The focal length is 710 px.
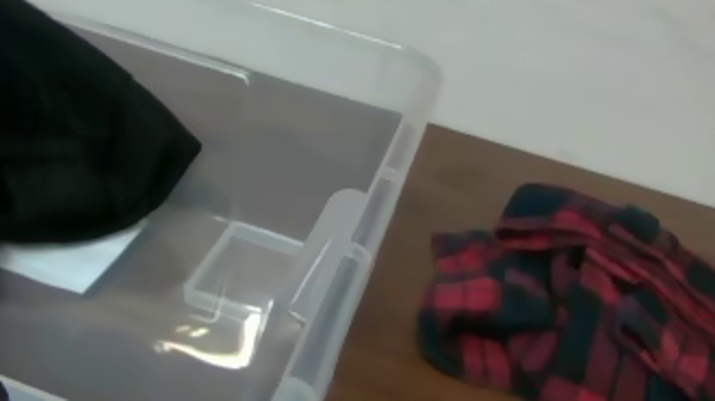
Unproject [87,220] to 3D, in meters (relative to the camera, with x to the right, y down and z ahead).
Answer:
(-0.136, 0.010, 0.356)

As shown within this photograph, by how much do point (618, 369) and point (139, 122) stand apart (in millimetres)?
272

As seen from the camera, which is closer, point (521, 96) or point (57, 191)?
point (57, 191)

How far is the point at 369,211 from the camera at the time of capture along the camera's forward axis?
0.732 feet

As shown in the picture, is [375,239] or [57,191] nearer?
[375,239]

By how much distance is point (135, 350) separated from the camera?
12.84 inches

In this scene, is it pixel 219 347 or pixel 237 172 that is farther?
pixel 237 172

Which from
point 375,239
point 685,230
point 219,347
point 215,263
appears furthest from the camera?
point 685,230

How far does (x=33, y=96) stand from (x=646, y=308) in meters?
0.34

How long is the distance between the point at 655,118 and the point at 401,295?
0.31 m

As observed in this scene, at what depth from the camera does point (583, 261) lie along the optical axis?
0.38 meters

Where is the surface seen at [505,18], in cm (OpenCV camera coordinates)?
(12.1, -14.9, 57.1)

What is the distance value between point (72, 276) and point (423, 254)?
0.21 meters

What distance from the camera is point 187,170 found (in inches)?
16.03

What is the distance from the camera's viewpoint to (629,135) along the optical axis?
23.47 inches

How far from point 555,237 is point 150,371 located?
0.23 meters

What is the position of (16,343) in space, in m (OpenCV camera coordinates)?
(-0.151, 0.063, 0.312)

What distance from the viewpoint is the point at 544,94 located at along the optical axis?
0.59 m

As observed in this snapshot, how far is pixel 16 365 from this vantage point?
0.995 feet

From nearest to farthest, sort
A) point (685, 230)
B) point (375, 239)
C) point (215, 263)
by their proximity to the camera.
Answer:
point (375, 239)
point (215, 263)
point (685, 230)

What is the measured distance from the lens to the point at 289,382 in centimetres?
15.7

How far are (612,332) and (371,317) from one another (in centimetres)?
12.5

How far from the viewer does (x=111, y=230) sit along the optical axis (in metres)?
0.38
